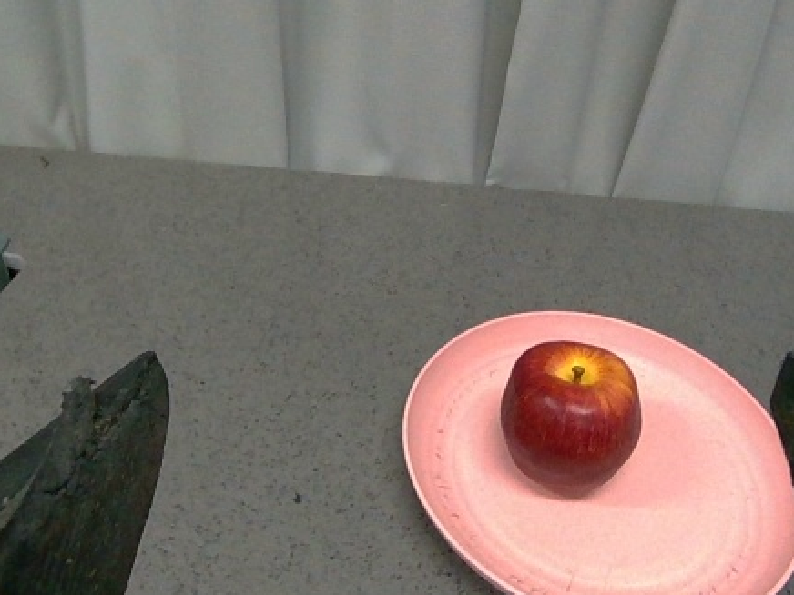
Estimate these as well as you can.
[request] Can you estimate how wide the apple actually is? Roughly is fine.
[reply] 73 mm
[request] If I drew a straight line from the apple near (570, 413) to the plate near (707, 526), how long would it be? Roughly is fine.
[reply] 110 mm
